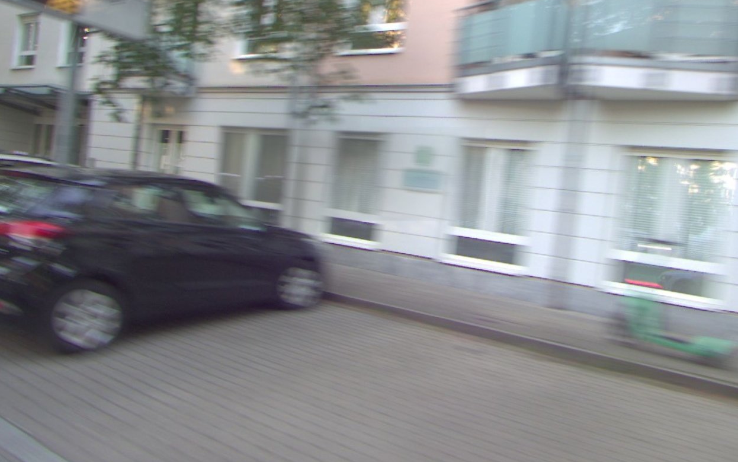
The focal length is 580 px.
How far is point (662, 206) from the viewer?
7.64 metres

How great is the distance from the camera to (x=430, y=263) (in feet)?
31.8

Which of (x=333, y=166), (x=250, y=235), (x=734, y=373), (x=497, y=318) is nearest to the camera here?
(x=734, y=373)

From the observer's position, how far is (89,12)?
6.97 m

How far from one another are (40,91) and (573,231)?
55.4 feet

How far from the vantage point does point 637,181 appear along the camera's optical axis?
787cm

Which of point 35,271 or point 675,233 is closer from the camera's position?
point 35,271

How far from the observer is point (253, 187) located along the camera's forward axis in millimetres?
12906

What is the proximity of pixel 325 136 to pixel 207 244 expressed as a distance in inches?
228

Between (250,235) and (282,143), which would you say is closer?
(250,235)

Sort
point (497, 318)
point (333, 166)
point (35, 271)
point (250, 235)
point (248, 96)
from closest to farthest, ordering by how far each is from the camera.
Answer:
1. point (35, 271)
2. point (250, 235)
3. point (497, 318)
4. point (333, 166)
5. point (248, 96)

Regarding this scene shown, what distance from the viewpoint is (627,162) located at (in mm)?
7881

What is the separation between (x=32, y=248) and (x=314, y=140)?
283 inches

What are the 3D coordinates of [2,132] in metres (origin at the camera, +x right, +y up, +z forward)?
(-11.96, 3.14, 21.12)

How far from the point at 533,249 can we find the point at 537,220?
0.42 meters

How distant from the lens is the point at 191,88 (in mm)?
13834

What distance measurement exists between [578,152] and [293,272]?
4.33 meters

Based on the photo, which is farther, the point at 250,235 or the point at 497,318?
the point at 497,318

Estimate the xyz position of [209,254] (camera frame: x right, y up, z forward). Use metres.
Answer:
(-1.53, -0.22, 5.99)

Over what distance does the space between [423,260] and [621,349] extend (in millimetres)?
4330

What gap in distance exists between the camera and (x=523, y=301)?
8.56m

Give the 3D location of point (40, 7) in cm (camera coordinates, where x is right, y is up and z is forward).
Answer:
(-341, 227, 667)

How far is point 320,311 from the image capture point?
290 inches
